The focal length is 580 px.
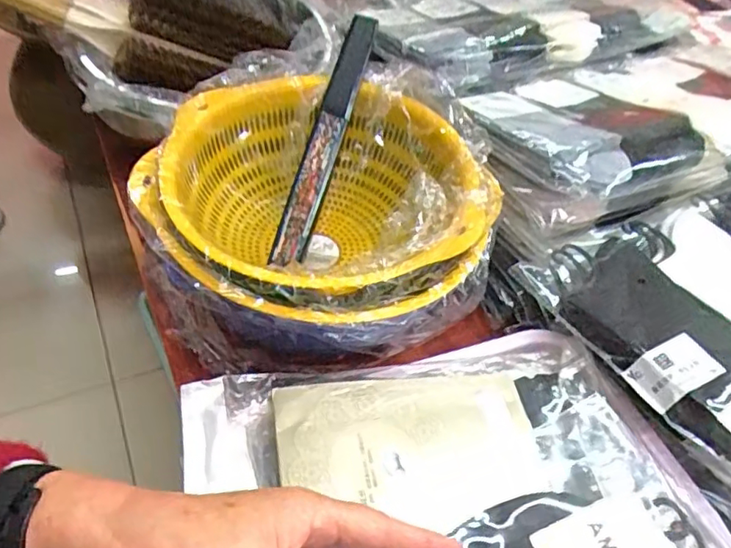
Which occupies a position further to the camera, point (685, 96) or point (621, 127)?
point (685, 96)

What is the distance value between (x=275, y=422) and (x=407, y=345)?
0.377 feet

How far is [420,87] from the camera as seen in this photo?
1.724 ft

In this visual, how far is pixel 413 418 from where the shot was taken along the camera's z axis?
0.395m

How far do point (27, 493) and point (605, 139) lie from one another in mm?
504

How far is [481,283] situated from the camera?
449 millimetres

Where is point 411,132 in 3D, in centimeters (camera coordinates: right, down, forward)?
(4.2, -13.0, 53.5)

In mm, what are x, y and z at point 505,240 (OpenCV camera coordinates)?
(129, -31, 551)

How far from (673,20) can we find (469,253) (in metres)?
0.506

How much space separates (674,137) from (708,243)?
0.329 ft

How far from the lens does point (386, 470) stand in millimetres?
368

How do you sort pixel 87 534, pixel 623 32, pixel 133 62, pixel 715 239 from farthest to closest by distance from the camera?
pixel 623 32 → pixel 133 62 → pixel 715 239 → pixel 87 534

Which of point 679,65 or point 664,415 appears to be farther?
point 679,65

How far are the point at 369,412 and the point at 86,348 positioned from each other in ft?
2.737

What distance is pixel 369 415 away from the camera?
38.9 cm

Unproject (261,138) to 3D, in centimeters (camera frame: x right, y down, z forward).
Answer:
(-10.0, -13.1, 55.4)

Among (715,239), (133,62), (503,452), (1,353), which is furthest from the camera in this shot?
(1,353)

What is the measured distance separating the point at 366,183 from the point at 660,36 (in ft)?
1.428

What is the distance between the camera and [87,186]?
136.6 cm

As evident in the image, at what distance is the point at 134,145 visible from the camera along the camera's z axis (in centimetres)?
67.3

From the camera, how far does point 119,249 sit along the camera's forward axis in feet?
4.036

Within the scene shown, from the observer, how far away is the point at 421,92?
53.3 cm
